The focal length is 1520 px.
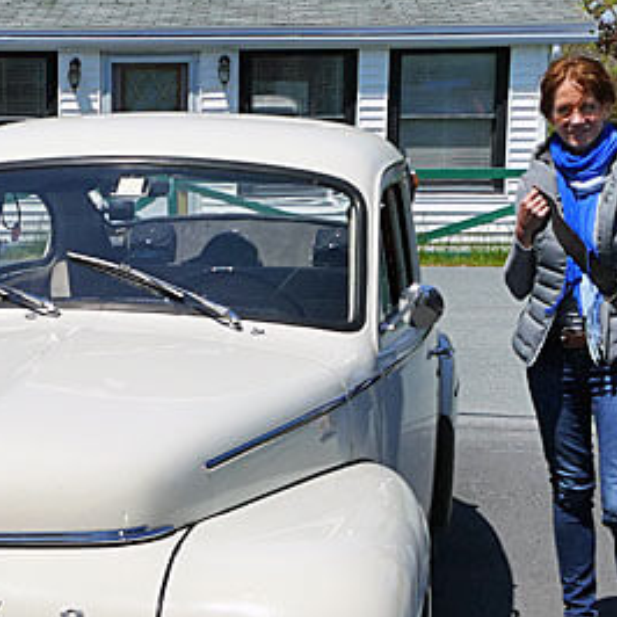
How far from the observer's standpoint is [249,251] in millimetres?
4576

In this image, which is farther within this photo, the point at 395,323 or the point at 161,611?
the point at 395,323

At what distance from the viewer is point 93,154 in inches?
182

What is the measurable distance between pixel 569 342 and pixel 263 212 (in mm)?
1105

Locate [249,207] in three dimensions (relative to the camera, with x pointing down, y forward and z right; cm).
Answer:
(-31, 470, -18)

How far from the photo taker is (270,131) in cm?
489

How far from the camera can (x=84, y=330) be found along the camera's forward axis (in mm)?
4146

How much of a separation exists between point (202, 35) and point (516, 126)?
4267mm

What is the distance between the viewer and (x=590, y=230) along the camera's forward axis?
4.95 meters

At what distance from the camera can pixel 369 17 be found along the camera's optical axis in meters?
19.6

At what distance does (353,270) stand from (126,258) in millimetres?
669

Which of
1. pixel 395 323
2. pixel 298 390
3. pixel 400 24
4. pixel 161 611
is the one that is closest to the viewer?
pixel 161 611

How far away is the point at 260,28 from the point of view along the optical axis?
63.7 feet

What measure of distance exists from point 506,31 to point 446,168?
2.01m

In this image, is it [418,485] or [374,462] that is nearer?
[374,462]

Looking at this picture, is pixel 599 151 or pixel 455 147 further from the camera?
pixel 455 147

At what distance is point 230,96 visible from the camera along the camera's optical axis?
20109 millimetres

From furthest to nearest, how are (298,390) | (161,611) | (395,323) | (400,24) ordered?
(400,24), (395,323), (298,390), (161,611)

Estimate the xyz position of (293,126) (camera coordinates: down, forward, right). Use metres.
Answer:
(-0.59, 5.00, -0.05)

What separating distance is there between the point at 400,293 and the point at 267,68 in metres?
15.7

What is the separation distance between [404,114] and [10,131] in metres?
15.8

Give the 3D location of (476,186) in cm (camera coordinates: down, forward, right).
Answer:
(-160, 2041, 220)

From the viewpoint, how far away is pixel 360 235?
15.1ft
